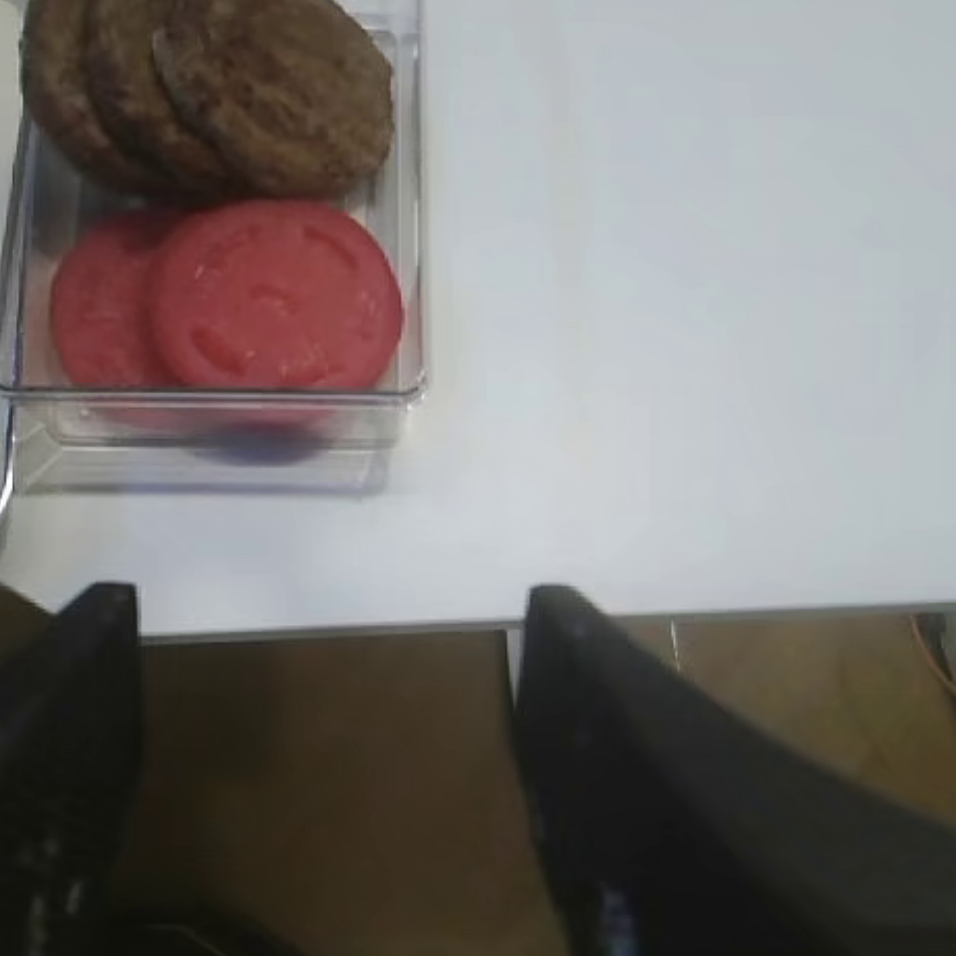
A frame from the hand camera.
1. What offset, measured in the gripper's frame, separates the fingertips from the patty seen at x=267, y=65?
0.8 in left, 2.5 in up, 10.7 in forward.
